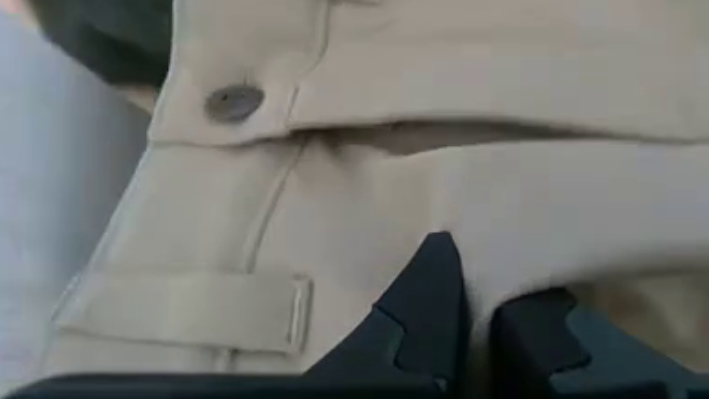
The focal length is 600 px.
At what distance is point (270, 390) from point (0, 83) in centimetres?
27.0

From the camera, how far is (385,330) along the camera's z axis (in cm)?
6.9

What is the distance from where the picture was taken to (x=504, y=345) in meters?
0.075

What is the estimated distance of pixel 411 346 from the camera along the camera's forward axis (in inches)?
2.56

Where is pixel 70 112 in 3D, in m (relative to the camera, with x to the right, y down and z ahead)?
(-0.136, -0.042, 0.295)

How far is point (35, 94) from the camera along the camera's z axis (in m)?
0.275

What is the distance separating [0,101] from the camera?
0.255 m

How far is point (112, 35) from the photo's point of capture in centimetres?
36.8

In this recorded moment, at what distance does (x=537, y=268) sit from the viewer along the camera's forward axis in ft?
0.300

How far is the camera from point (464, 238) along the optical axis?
4.01 inches

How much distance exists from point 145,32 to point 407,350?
1.108ft

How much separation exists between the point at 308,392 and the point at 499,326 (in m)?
0.047

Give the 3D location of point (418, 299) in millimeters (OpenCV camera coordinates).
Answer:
(8, 13, 77)

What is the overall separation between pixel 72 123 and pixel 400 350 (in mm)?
275

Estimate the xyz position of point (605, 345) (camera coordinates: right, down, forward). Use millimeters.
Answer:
(27, 16, 64)

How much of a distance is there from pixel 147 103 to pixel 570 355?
354 mm

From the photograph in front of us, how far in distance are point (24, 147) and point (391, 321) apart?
240 mm

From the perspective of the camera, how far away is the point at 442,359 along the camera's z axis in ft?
0.205
